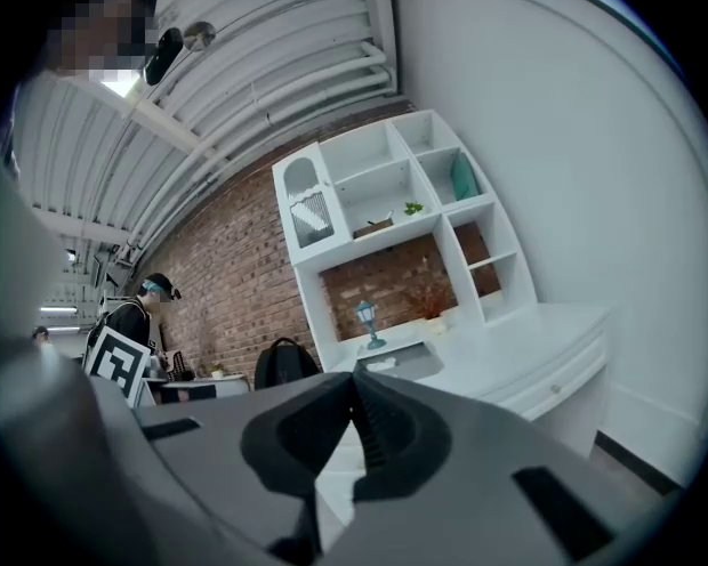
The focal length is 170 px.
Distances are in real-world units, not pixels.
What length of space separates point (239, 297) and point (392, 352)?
119.1cm

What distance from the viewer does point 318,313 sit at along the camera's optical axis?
32.67 inches

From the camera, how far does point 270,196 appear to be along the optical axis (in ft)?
3.910

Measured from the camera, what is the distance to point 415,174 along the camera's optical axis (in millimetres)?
717

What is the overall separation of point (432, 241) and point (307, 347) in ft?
3.304

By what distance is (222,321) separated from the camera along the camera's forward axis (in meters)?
1.201

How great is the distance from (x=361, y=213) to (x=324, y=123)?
3.462 feet

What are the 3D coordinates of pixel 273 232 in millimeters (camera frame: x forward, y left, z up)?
(1154, 582, 368)

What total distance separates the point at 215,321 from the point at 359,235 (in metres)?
1.391

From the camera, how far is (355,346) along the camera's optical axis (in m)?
0.915

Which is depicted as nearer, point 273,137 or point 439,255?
point 439,255

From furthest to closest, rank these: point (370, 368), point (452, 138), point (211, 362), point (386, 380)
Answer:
1. point (211, 362)
2. point (452, 138)
3. point (370, 368)
4. point (386, 380)

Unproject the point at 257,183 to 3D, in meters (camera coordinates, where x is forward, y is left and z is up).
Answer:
(1.238, 0.823, 0.853)

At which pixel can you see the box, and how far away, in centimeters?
[394, 361], 52.3 centimeters

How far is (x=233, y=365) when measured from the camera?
114.9cm

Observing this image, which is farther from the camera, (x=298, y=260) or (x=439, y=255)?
(x=439, y=255)

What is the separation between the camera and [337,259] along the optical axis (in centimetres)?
87.7

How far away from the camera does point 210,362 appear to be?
1.207 m
